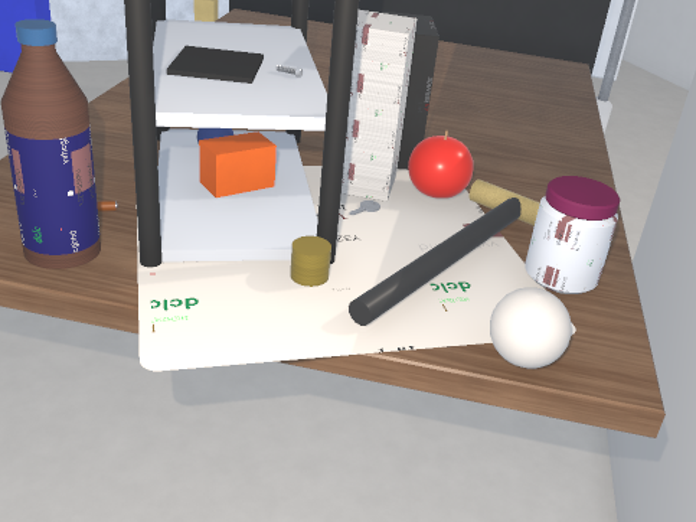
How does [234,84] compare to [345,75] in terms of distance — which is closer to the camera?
[345,75]

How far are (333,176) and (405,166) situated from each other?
0.273 metres

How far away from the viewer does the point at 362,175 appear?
86.7 centimetres

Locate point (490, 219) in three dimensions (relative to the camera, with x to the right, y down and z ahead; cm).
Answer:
(15.2, -4.4, 81.0)

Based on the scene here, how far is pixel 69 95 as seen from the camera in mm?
640

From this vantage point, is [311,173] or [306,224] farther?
[311,173]

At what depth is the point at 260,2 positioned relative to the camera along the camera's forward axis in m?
1.536

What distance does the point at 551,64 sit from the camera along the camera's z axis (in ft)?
4.705

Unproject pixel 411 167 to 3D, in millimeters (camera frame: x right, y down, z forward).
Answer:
(73, -107, 877)

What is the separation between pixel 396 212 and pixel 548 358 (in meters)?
0.302

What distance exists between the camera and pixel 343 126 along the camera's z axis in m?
0.677

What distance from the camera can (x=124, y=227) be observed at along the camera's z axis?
778 millimetres

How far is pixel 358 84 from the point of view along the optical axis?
0.815m

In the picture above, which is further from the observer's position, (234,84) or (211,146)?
(211,146)

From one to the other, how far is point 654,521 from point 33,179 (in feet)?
3.423

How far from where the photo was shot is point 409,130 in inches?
36.68

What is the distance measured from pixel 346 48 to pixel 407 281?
211mm
